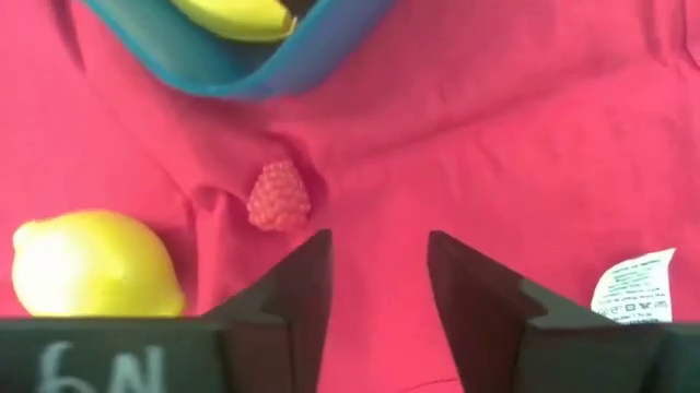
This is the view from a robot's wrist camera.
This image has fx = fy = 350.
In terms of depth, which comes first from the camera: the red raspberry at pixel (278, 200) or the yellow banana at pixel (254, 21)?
The yellow banana.
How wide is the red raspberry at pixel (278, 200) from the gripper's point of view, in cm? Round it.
2 centimeters.
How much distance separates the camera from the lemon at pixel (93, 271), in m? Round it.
0.11 meters.
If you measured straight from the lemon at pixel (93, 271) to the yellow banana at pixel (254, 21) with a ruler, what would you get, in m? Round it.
0.10 meters.
